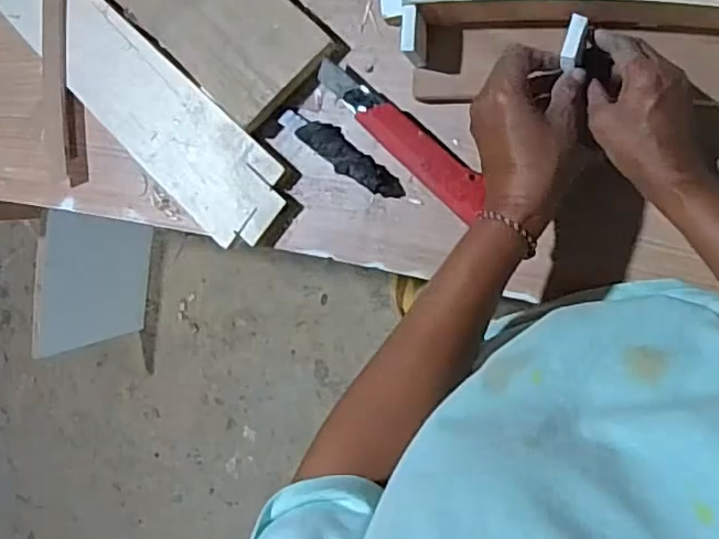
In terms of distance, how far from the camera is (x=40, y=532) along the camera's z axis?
1668 mm

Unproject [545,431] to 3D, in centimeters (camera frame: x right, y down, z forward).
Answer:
(7.7, 6.7, 26.8)

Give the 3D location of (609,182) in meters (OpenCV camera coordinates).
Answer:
(0.180, -0.067, 0.474)

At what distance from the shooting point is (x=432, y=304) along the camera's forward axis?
0.382 metres

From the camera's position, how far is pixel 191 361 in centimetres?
147.3

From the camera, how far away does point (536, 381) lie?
11.66 inches

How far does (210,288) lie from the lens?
1459 mm

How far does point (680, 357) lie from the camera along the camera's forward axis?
0.289 metres

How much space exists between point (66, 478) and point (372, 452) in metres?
1.551

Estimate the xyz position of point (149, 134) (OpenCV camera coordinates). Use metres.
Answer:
(-0.188, -0.120, 0.570)

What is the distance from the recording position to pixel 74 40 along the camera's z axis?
1.947 feet

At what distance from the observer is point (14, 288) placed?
5.330ft

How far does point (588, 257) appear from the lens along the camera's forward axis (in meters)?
0.481

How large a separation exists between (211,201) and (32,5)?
0.319 meters
